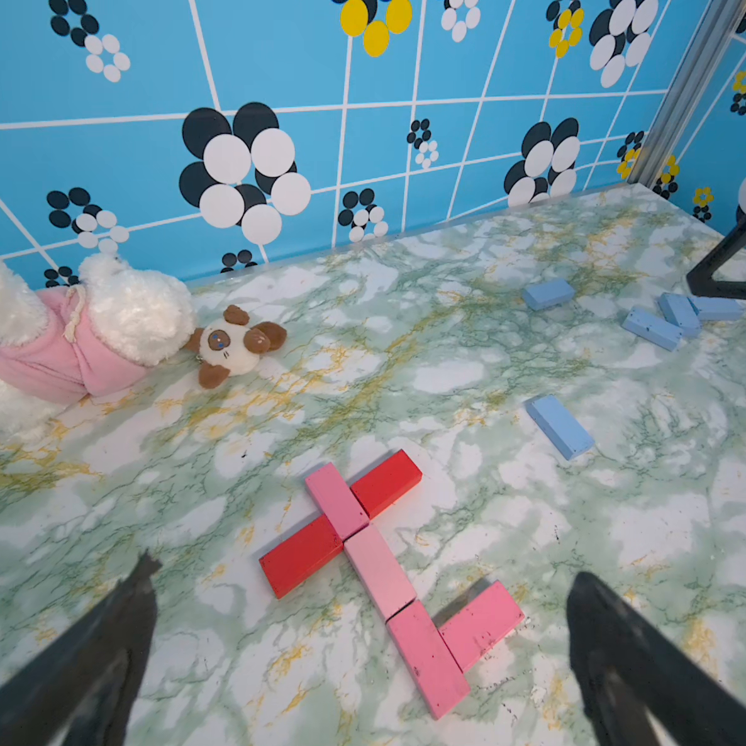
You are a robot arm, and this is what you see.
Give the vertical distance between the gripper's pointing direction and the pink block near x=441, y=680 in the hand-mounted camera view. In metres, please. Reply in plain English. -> 0.227 m down.
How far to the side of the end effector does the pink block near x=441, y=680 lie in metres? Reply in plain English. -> Maybe 0.059 m right.
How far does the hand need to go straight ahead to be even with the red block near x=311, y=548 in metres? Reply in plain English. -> Estimated 0.176 m.
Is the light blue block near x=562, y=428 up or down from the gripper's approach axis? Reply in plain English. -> The gripper should go down.
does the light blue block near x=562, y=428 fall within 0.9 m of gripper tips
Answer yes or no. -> Yes.
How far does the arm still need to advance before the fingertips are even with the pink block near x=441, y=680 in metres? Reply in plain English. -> Roughly 0.101 m.
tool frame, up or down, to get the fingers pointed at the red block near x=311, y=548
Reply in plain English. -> It's down.
